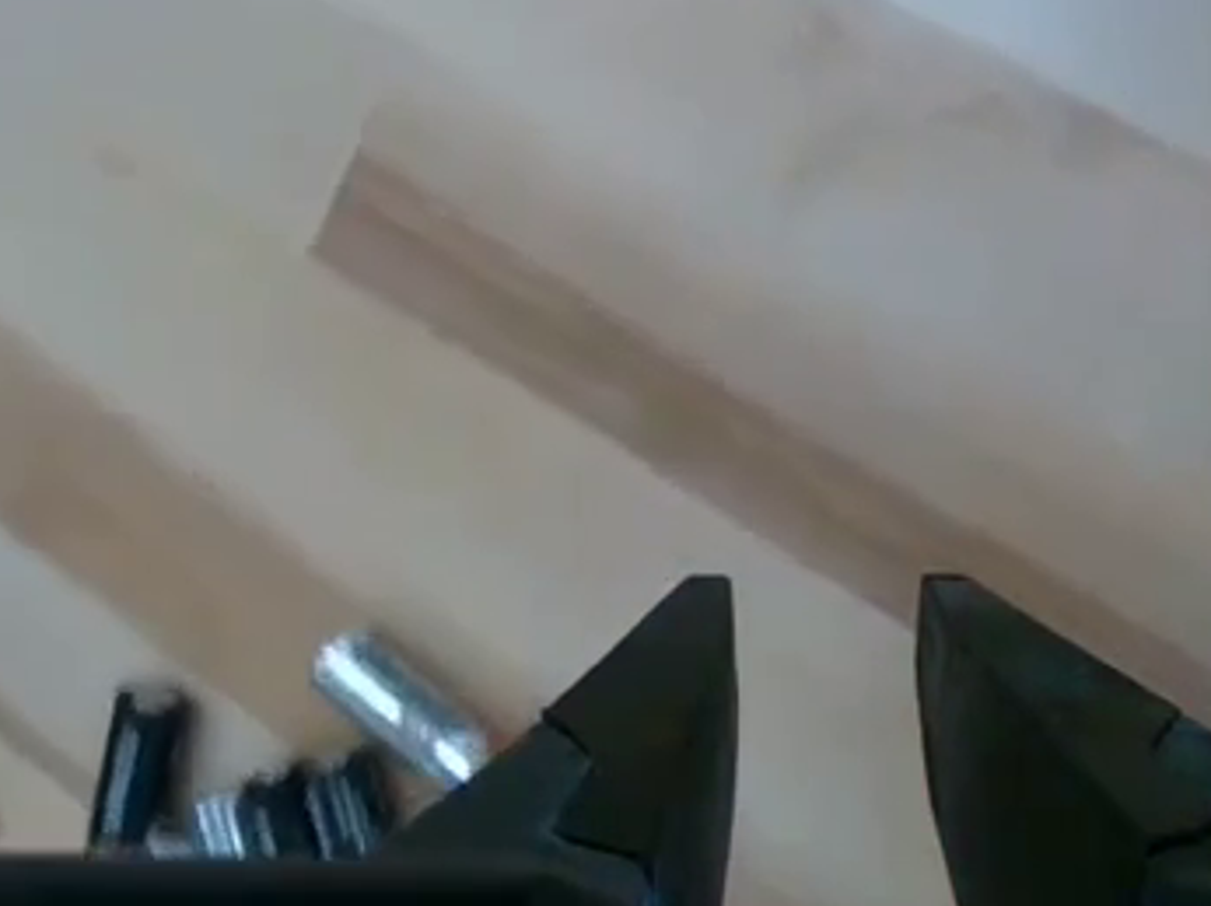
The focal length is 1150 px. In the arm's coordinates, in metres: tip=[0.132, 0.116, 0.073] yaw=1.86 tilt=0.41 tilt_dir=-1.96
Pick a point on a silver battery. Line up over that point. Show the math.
Silver battery: pixel (365, 676)
Going straight down, the gripper lands at: (937, 500)
Gap right in the image ≈ -0.103 m
Gap up in the image ≈ -0.037 m
Image right, in the arm's axes = (cos(yaw), sin(yaw)) = (cos(1.86), sin(1.86)) = (-0.285, 0.958)
Image up, in the arm's axes = (-sin(yaw), cos(yaw)) = (-0.958, -0.285)
Move = gap right × image right + gap up × image up = -0.103 × (-0.285, 0.958) + (-0.037) × (-0.958, -0.285) = (0.065, -0.088) m
New position = tip + move = (0.132, 0.116) + (0.065, -0.088) = (0.197, 0.028) m
Length of the move = √(0.065² + (-0.088)²) = 0.109 m
Already lined up (within 0.02 m)? 0.109 ≥ 0.02, so no
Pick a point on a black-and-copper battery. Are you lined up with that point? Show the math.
Black-and-copper battery: pixel (148, 725)
Going straight down, the gripper lands at: (937, 500)
Gap right in the image ≈ -0.152 m
Gap up in the image ≈ -0.052 m
Image right, in the arm's axes = (cos(yaw), sin(yaw)) = (cos(1.86), sin(1.86)) = (-0.285, 0.958)
Image up, in the arm's axes = (-sin(yaw), cos(yaw)) = (-0.958, -0.285)
Move = gap right × image right + gap up × image up = -0.152 × (-0.285, 0.958) + (-0.052) × (-0.958, -0.285) = (0.093, -0.131) m
New position = tip + move = (0.132, 0.116) + (0.093, -0.131) = (0.225, -0.015) m
Length of the move = √(0.093² + (-0.131)²) = 0.161 m
Lined up (within 0.02 m)? 0.161 ≥ 0.02, so no
